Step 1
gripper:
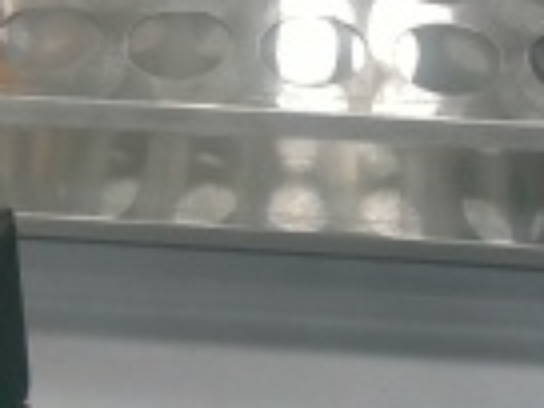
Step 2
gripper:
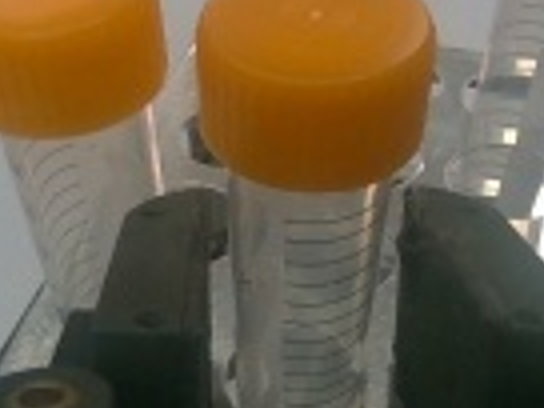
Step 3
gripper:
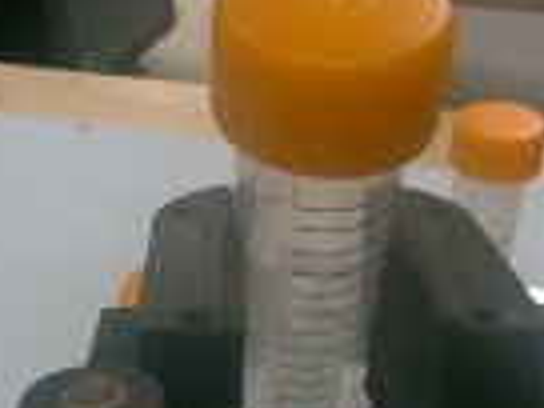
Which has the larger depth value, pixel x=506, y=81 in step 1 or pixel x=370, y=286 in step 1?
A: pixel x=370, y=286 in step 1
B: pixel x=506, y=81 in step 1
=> A
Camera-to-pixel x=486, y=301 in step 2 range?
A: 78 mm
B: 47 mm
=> A
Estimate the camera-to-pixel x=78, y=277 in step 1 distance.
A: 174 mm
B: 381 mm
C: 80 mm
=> A
